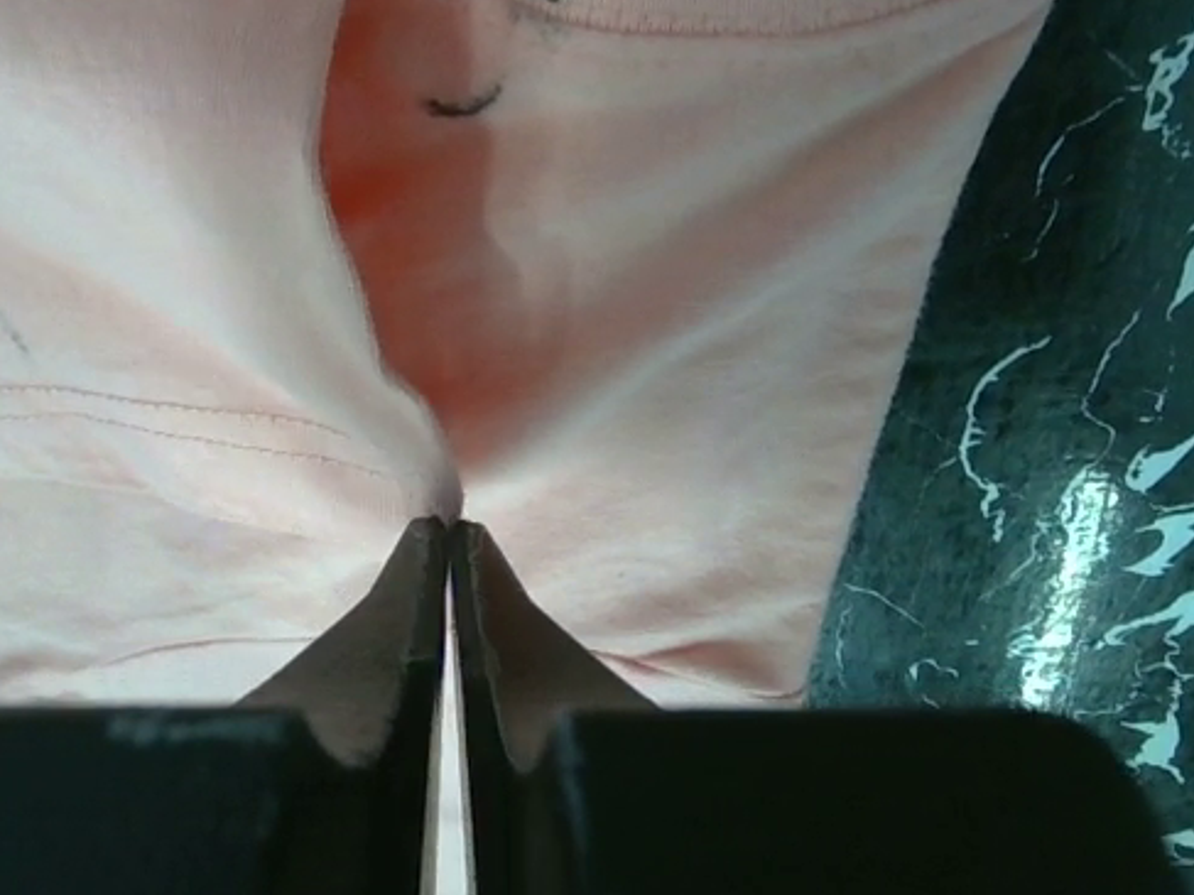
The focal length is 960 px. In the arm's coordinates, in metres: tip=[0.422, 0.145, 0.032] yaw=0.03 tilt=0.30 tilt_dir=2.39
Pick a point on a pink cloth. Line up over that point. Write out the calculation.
Pink cloth: at (114, 270)
Spot straight below the gripper: (465, 482)
Error right in the picture ≈ -0.055 m
Error up in the picture ≈ 0.034 m
Picture right, in the arm's axes = (cos(yaw), sin(yaw)) = (cos(0.03), sin(0.03)) = (1.000, 0.030)
Picture up, in the arm's axes = (-sin(yaw), cos(yaw)) = (-0.030, 1.000)
Move = error right × picture right + error up × picture up = -0.055 × (1.000, 0.030) + 0.034 × (-0.030, 1.000) = (-0.056, 0.032) m
Goal = tip + move = (0.422, 0.145) + (-0.056, 0.032) = (0.366, 0.177) m
Length of the move = √((-0.056)² + 0.032²) = 0.064 m
Lined up to begin with (within 0.02 m)? 0.064 ≥ 0.02, so no
